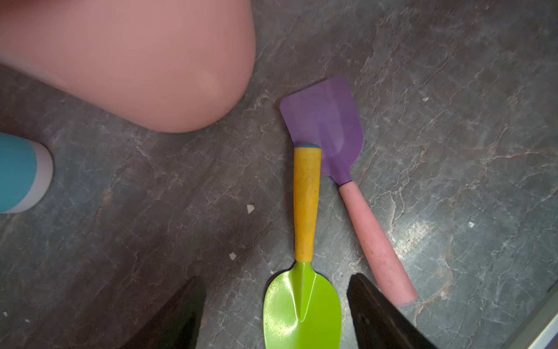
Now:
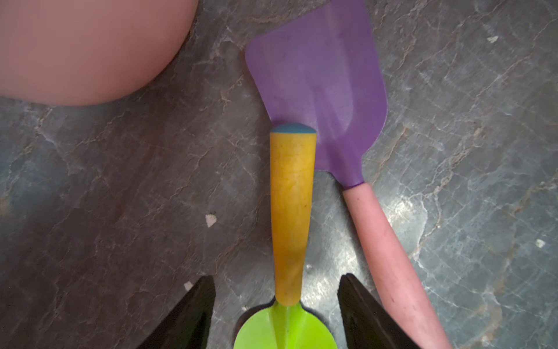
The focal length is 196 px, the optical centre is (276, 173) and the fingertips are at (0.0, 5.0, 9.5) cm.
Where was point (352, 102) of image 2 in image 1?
[343, 133]
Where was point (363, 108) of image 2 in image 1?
[349, 137]
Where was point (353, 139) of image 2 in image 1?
[344, 155]
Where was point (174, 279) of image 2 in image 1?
[223, 250]
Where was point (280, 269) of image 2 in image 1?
[299, 235]
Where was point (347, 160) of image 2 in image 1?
[341, 168]
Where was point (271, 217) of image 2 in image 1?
[293, 200]
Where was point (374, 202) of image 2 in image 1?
[358, 192]
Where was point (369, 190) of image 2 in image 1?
[355, 185]
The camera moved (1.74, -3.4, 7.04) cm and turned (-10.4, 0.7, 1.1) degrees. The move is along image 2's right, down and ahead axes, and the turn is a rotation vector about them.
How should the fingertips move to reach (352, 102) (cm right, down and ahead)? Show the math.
Match in image 1: (343, 133)
Lens distortion: small
Without the rotation = (343, 133) rotated by (10.4, -0.7, -1.1) degrees = (343, 93)
Parallax in x = 343 − 352 = -9 px, too small to triangulate
Depth ≈ 12.3 cm
Right of the camera ≈ 4.8 cm
Down from the camera ≈ -4.2 cm
Offset = (right, down, depth) − fingertips = (4.8, -4.2, 12.3) − (0.0, 5.0, 9.5) = (4.8, -9.2, 2.8) cm
Is that point where the fingertips would close? no
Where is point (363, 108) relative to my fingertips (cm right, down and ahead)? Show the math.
Match in image 1: (349, 137)
Lens distortion: small
Without the rotation = (349, 137) rotated by (10.4, -0.7, -1.1) degrees = (349, 97)
Parallax in x = 349 − 363 = -14 px
Pixels from centre = 349 − 276 = 73 px
Depth = (focal length × move right − pixels from centre × move ahead) / parallax = (196 × 1.74 − 73 × 7.04) / (-14) = (341.04 − 513.92) / (-14) = -172.88 / (-14) = 12.3 cm
Right of the camera ≈ 5.5 cm
Down from the camera ≈ -3.8 cm
Offset = (right, down, depth) − fingertips = (5.5, -3.8, 12.3) − (0.0, 5.0, 9.5) = (5.5, -8.8, 2.8) cm
Is that point where the fingertips would close? no
